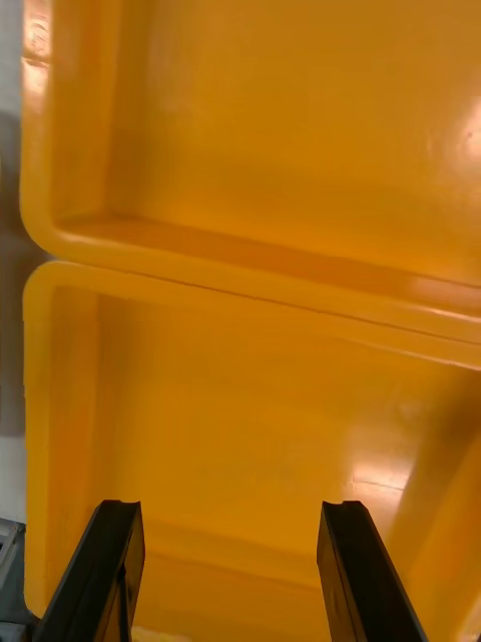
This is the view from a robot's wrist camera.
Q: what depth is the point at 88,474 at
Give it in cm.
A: ~34.3 cm
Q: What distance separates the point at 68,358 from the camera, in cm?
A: ~26.1 cm
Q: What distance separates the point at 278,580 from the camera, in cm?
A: ~37.3 cm
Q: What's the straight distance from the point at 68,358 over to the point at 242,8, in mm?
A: ~236 mm
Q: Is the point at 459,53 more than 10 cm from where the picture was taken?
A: Yes
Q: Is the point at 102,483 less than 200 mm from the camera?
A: No
